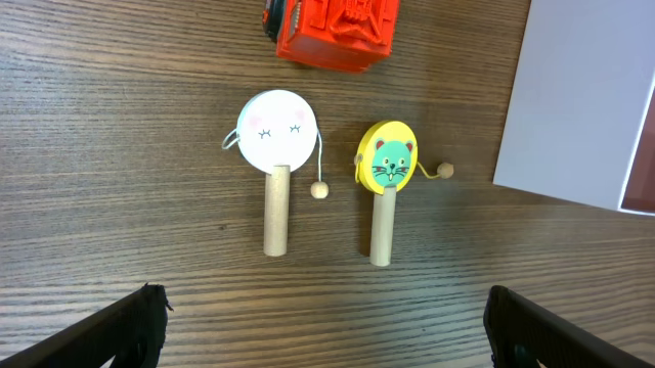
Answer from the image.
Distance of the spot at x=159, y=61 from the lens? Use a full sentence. The distance between the lens and the spot at x=159, y=61 is 186 millimeters.
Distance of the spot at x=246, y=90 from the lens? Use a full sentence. The distance between the lens and the spot at x=246, y=90 is 202 millimeters.
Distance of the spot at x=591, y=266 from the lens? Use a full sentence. The distance between the lens and the spot at x=591, y=266 is 328 millimeters.
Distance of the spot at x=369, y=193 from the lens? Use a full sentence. The distance between the lens and the spot at x=369, y=193 is 240 millimeters.
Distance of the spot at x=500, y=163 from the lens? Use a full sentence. The distance between the lens and the spot at x=500, y=163 is 265 millimeters.
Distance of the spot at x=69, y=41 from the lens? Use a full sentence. The distance between the lens and the spot at x=69, y=41 is 172 millimeters.
